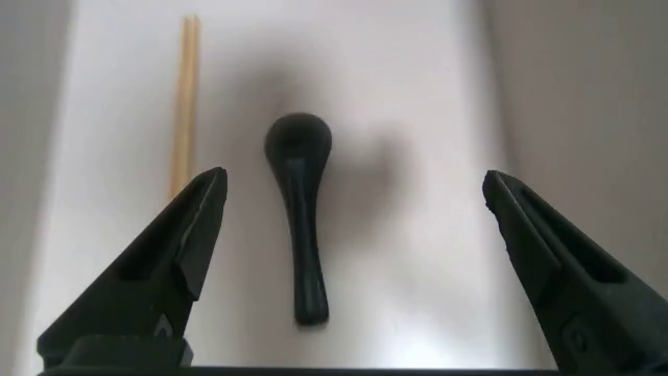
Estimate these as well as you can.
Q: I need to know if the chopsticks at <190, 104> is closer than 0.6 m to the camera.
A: Yep.
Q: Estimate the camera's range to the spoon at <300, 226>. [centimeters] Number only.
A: 23.7
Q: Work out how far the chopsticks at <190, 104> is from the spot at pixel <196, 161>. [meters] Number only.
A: 0.046
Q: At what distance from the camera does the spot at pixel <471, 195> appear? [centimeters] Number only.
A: 21.6
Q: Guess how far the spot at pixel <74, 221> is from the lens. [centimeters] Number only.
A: 24.2
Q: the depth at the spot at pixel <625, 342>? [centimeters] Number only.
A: 6.6
